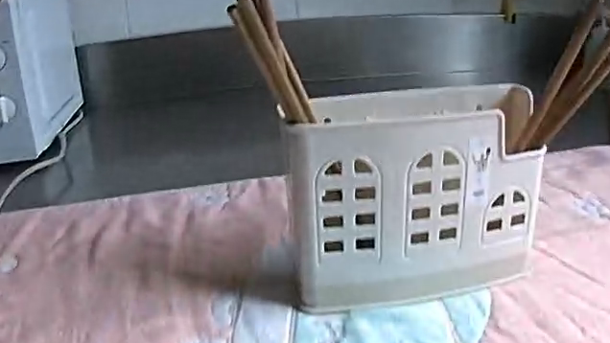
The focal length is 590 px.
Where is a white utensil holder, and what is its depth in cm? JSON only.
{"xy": [410, 195], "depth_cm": 39.8}
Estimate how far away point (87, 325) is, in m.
0.44
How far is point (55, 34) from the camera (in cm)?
89.9
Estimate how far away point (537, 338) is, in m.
0.38
